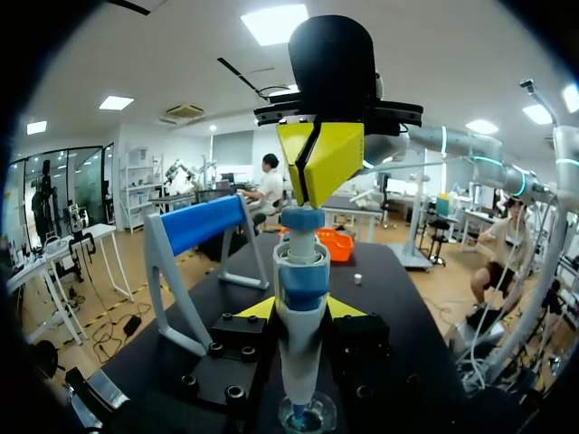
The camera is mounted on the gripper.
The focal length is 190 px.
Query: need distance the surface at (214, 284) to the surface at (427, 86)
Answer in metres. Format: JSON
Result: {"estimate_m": 3.37}
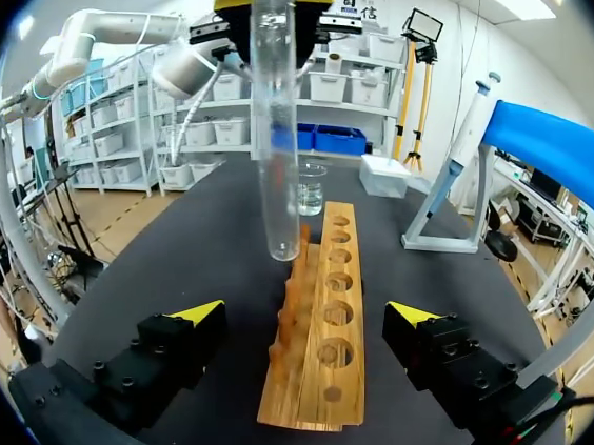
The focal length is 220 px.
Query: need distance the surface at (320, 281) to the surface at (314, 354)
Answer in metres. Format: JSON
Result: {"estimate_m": 0.06}
